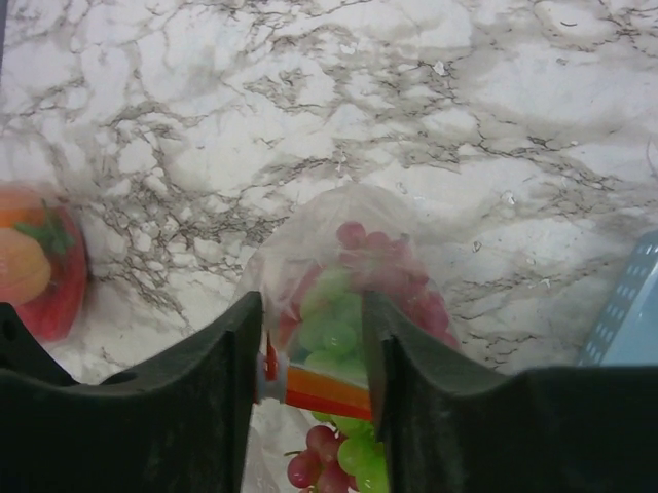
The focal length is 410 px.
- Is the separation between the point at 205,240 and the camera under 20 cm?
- nope
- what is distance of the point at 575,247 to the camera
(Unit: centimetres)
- I'd estimate 30.1 cm.
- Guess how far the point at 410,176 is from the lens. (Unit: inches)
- It's about 13.6 in away.
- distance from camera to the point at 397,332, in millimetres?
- Somewhere near 100 mm.
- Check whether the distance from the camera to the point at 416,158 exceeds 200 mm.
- yep
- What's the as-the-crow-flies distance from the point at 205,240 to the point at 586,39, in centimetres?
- They're about 37.7 cm apart.
